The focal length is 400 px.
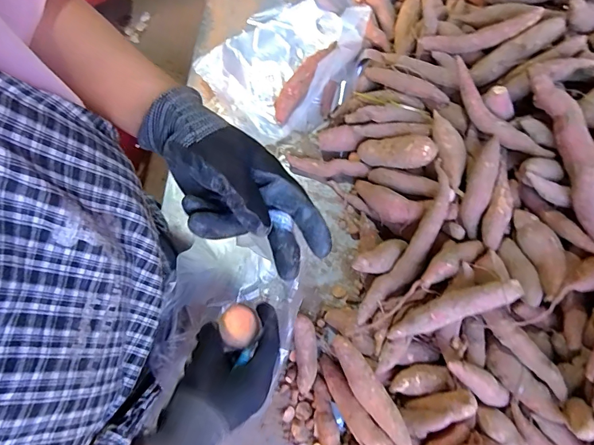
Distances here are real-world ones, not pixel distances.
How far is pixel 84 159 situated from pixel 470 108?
0.435 meters

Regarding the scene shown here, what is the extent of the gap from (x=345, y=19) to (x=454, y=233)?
0.423 m

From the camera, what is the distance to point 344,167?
589mm

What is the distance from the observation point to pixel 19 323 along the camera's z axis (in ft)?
0.828

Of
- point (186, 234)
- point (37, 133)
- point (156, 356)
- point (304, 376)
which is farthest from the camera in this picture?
point (186, 234)

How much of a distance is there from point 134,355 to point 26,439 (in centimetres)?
11.9

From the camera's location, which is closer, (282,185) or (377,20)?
(282,185)

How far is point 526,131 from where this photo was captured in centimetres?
48.5

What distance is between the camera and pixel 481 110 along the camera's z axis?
493mm

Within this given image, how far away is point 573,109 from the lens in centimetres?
43.6

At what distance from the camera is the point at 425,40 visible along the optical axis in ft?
1.889

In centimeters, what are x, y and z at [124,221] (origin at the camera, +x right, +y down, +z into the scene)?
(-13.6, -0.1, 32.4)

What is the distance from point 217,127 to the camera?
30.4cm

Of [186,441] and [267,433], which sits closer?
[186,441]

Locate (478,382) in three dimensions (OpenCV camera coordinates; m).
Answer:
(0.197, 0.174, 0.421)

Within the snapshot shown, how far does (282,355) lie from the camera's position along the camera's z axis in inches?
15.24

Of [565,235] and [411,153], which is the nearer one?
[565,235]

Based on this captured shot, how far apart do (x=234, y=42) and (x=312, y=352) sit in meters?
0.510

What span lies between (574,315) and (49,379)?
49.0cm

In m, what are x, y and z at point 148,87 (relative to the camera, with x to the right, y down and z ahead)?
(-0.117, -0.107, 0.328)

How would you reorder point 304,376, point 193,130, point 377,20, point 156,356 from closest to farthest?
point 193,130 → point 156,356 → point 304,376 → point 377,20

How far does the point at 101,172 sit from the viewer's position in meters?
0.302

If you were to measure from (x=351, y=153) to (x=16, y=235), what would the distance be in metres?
0.445
